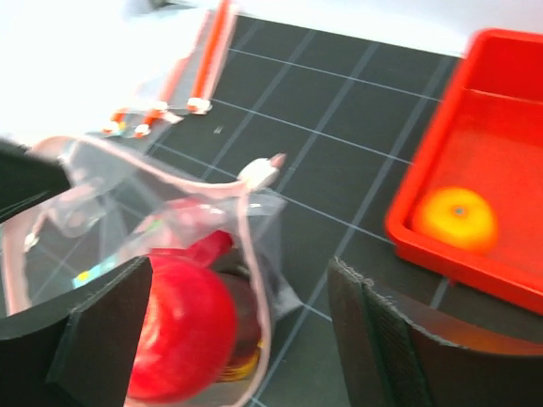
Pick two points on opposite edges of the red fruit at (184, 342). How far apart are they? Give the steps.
Physical size ≈ 6.5 cm
Endpoints: (175, 401), (198, 265)
Size in pixels = √((198 − 175)² + (401 − 265)²) = 138 px
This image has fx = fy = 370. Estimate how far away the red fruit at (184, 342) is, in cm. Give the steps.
Distance from the camera = focal length × physical size ÷ size in pixels = 370 × 6.5 ÷ 138 = 17.4 cm
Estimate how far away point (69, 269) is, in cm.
48.3
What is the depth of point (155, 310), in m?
0.168
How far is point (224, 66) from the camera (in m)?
0.603
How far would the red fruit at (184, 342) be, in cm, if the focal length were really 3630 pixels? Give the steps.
Distance from the camera = focal length × physical size ÷ size in pixels = 3630 × 6.5 ÷ 138 = 171.0 cm
